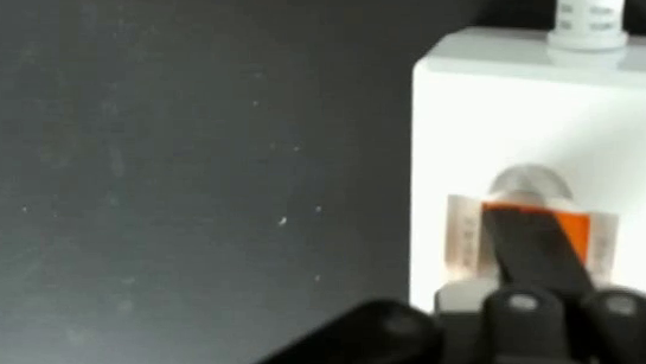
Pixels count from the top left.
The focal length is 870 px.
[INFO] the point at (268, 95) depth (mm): 225
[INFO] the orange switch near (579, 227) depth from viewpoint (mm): 164
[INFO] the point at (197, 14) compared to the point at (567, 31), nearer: point at (567, 31)
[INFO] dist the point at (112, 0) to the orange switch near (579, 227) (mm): 139
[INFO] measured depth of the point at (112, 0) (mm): 234
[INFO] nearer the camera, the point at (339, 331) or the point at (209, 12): point at (339, 331)
